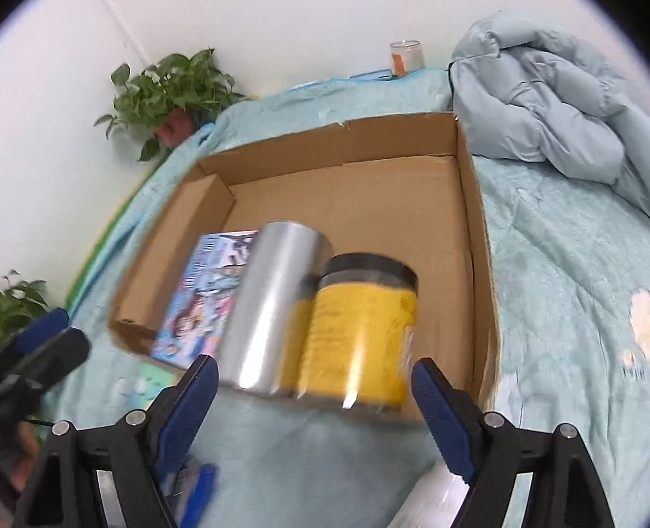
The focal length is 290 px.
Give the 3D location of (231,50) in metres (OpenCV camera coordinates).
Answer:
(-0.296, -0.705, 0.720)

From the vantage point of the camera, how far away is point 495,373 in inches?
5.98

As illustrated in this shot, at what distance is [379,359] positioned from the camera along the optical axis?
17.4 centimetres

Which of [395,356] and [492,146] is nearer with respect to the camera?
[395,356]

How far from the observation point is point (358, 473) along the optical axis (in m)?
0.194

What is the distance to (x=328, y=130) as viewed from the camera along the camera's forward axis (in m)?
0.397

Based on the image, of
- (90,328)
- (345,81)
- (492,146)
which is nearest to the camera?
(492,146)

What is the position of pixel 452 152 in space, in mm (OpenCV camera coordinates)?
(185, -162, 367)

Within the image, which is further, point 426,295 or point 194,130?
point 194,130

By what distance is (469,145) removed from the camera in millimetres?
362

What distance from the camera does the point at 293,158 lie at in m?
0.450

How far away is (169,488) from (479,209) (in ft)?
1.318

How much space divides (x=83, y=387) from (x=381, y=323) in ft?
1.689

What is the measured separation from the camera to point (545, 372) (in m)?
0.186

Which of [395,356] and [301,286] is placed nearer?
[395,356]

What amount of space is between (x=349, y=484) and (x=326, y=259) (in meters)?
0.203

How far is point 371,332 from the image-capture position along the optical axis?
183mm

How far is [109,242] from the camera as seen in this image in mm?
510

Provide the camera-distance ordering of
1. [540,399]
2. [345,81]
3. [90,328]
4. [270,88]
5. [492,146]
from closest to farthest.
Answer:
[540,399] < [492,146] < [90,328] < [345,81] < [270,88]

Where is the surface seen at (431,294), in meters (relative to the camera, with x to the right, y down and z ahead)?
(0.104, 0.029, 0.269)

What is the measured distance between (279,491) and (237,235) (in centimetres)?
30.2

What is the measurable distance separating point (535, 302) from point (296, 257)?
233 millimetres

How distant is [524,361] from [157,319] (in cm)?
40.1
